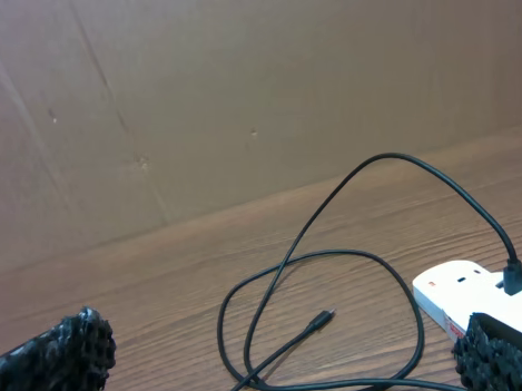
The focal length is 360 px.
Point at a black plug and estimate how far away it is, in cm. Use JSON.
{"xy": [514, 271], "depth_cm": 25.7}
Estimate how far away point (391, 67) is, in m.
0.58
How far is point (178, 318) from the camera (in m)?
0.41
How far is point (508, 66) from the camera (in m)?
0.60
